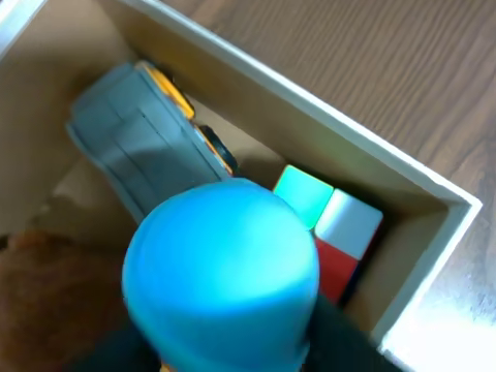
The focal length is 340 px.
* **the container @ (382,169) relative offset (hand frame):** 5.5 cm to the right, 2.6 cm up, 3.7 cm forward
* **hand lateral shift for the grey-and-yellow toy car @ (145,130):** 3.6 cm to the left
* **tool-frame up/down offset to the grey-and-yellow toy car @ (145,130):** 2.9 cm up
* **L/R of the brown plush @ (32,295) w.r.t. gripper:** left
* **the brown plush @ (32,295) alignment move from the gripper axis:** 8.5 cm to the left, 3.4 cm down
